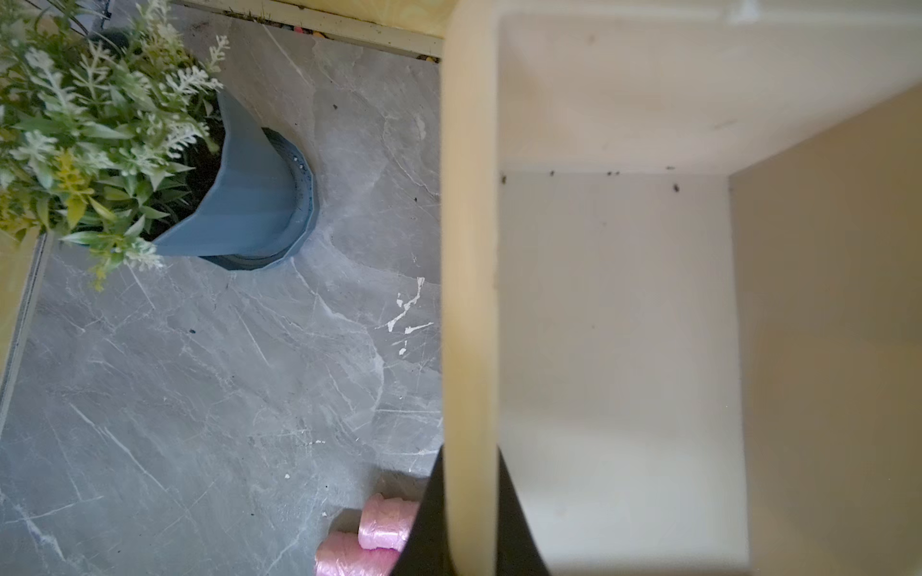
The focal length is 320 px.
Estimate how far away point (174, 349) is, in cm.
31.8
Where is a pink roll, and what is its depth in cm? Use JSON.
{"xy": [389, 517], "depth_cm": 28.6}
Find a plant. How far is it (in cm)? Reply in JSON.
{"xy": [107, 109], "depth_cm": 15.8}
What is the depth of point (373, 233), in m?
0.330
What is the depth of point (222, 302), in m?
0.322
